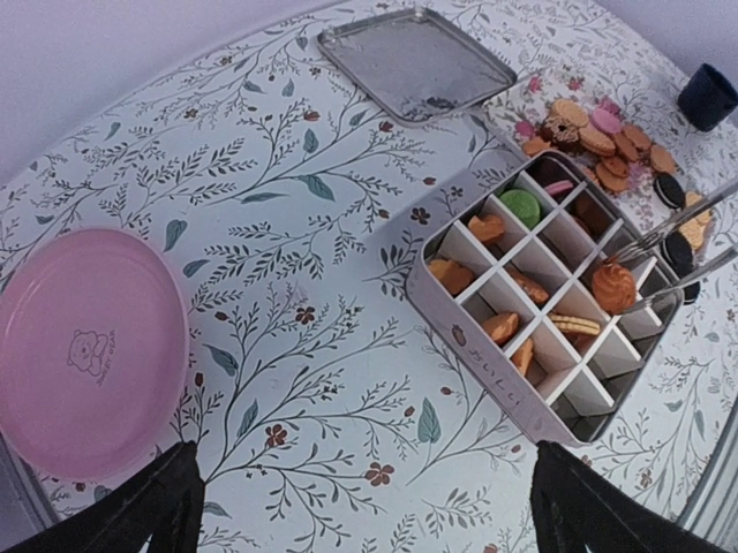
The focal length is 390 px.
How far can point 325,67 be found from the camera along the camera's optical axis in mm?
399

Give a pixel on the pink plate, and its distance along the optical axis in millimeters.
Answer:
(93,347), 254 millimeters

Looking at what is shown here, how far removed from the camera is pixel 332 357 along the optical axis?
27.6cm

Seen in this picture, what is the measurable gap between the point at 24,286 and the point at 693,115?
2.929ft

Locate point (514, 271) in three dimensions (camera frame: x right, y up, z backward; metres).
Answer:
(0.113, 0.000, -0.284)

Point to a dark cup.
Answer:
(706, 95)

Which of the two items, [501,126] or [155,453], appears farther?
[501,126]

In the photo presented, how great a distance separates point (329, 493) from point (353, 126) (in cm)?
31.9

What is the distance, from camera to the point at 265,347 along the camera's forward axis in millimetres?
274

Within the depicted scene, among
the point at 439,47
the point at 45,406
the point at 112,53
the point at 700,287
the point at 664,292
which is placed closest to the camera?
the point at 45,406

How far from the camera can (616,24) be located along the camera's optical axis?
0.56m

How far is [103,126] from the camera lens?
0.35 meters

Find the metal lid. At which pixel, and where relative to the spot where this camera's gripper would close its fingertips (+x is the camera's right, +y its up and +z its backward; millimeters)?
[415, 59], offset (59, 301, -321)

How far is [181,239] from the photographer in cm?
30.2

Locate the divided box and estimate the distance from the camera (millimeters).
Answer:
(473,351), 255 millimeters

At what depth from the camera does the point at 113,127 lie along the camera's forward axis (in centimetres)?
34.7

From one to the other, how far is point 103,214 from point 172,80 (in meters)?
0.18

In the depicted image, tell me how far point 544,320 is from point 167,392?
0.869 ft

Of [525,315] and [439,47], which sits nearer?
[525,315]

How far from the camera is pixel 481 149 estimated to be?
1.208 ft

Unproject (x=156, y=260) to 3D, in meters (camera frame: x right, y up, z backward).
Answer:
(-0.158, 0.008, -0.270)
